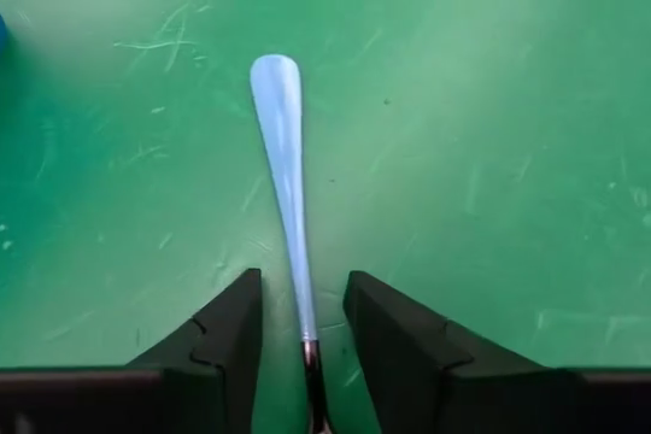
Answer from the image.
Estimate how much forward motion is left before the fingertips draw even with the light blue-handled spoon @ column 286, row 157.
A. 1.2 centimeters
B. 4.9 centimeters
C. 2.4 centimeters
A.
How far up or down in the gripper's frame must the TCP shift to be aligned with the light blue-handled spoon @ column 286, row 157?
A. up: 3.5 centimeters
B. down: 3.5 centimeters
A.
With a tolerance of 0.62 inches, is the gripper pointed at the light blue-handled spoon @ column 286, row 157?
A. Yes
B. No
B.
